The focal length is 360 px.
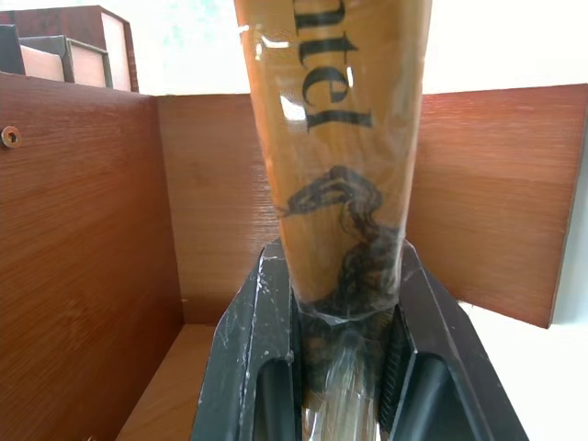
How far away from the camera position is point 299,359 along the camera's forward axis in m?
0.065

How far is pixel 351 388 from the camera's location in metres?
0.064

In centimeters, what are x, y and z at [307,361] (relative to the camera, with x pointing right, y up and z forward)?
(0.2, -2.5, 6.5)

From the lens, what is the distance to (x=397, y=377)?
6.2 centimetres

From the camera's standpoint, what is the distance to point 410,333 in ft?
0.199

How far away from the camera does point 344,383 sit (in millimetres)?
64

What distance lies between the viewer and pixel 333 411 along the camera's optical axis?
66mm

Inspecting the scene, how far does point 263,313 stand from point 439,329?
1.20 inches

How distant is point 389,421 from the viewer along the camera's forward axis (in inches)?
2.57

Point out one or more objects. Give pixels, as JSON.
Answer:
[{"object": "yellow book", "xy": [335, 138]}]

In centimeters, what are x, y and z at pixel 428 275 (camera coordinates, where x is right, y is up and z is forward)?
(2.6, -1.1, 7.2)

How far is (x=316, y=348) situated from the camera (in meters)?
0.063
